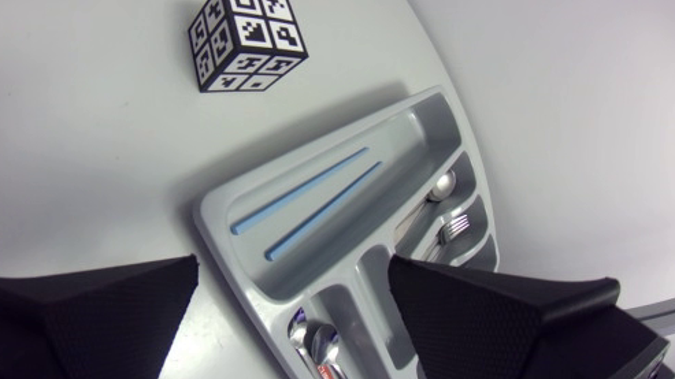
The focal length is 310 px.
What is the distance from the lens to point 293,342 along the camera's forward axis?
20.3 centimetres

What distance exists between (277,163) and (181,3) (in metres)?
0.166

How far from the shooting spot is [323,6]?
0.342 metres

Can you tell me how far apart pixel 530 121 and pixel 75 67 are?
731 mm

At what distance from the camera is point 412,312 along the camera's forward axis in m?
0.087

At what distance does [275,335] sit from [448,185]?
31.7cm

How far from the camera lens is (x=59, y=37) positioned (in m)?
0.127

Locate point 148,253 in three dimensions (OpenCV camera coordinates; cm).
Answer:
(-11.2, 4.0, 15.9)

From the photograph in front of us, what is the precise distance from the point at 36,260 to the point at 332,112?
0.279 m

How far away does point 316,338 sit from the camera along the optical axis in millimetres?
219

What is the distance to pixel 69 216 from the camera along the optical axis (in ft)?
0.417

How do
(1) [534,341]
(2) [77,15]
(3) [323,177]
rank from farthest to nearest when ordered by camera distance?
(3) [323,177], (2) [77,15], (1) [534,341]

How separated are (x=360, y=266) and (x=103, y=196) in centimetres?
20.7

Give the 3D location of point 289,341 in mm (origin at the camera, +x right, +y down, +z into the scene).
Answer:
(-28, 98, 182)

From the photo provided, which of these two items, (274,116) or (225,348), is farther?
(274,116)

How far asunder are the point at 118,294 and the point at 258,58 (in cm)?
17.1

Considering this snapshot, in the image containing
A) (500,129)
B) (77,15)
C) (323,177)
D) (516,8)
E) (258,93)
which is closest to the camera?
(77,15)

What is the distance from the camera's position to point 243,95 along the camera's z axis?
232 millimetres

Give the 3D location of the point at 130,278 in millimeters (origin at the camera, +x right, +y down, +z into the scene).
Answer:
(-45, 20, 56)

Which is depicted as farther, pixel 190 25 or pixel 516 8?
pixel 516 8

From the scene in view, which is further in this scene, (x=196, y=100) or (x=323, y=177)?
(x=323, y=177)

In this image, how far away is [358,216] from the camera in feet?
0.930

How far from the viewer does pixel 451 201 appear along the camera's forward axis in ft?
1.300
